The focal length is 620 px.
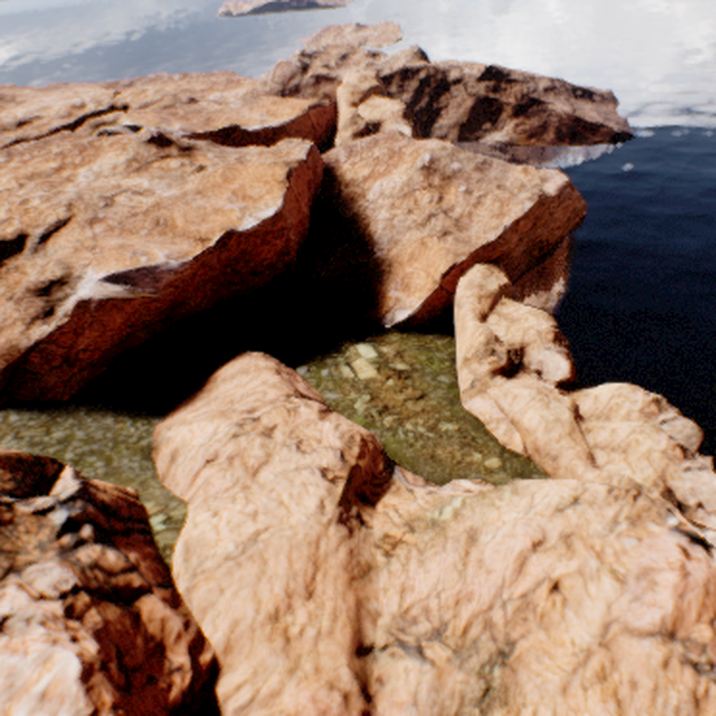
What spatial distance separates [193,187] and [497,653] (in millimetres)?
40678

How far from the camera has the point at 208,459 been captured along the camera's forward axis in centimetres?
2965

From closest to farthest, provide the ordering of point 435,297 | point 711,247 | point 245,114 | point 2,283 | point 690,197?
point 2,283 → point 435,297 → point 711,247 → point 690,197 → point 245,114

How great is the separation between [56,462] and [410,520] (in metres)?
15.2

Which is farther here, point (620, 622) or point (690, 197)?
point (690, 197)

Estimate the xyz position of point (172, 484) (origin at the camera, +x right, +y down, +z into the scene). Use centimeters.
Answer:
(-874, 586, 3083)

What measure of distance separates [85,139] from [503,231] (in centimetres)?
4380

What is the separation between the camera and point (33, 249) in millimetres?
43322

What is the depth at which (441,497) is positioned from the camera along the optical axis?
27.5 metres

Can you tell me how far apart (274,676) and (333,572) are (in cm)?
437

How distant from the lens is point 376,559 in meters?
26.2

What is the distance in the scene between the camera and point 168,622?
22.3 m

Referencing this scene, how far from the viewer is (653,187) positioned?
220ft

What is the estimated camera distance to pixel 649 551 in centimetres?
2153

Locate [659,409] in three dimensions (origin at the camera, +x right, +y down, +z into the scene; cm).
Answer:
(1890, 308, 3758)

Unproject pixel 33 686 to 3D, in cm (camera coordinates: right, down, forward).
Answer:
(-859, 867, 1804)

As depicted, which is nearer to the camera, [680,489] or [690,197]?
[680,489]

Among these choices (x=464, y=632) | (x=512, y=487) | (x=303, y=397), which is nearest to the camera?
(x=464, y=632)

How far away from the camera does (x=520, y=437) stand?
35826mm

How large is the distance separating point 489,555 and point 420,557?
3151 millimetres

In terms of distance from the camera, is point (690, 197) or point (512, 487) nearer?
point (512, 487)

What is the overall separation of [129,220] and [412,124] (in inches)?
1684

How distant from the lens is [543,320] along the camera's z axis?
4252 cm
